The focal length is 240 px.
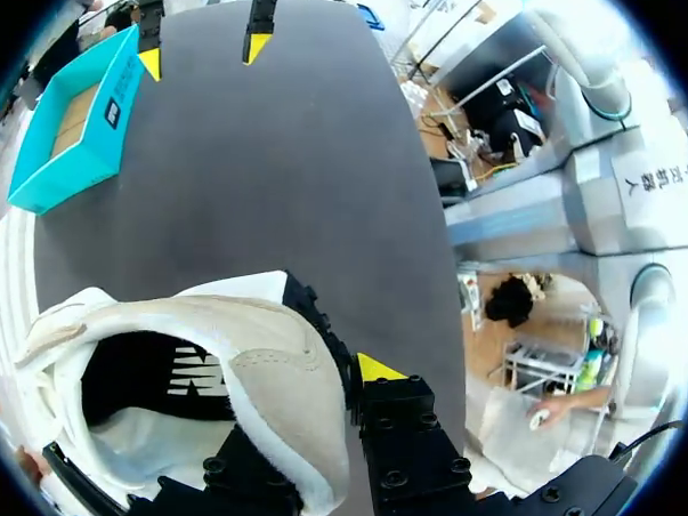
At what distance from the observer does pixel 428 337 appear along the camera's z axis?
17.84 inches

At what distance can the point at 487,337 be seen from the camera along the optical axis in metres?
1.51

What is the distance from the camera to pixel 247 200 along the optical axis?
0.37 metres

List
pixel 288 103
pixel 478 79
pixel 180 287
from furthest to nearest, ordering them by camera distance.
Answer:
pixel 478 79
pixel 288 103
pixel 180 287

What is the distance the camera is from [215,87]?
0.35 meters

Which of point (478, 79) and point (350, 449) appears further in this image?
point (478, 79)

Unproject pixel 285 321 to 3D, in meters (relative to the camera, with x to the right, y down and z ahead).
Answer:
(-0.021, 0.023, 0.084)

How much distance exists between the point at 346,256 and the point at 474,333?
1.48 m

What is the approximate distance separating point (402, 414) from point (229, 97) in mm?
537

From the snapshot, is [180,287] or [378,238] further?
[378,238]

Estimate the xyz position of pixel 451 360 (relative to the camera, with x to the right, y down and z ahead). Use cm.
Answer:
(24.2, 22.7, 47.0)

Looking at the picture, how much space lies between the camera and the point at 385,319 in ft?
1.39

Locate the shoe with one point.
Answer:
(277, 367)

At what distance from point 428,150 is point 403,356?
4.823 feet

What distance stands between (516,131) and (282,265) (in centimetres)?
187.5

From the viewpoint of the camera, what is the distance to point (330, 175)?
415 mm

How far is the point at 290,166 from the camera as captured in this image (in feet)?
1.29

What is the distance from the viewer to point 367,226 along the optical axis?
42.9 centimetres
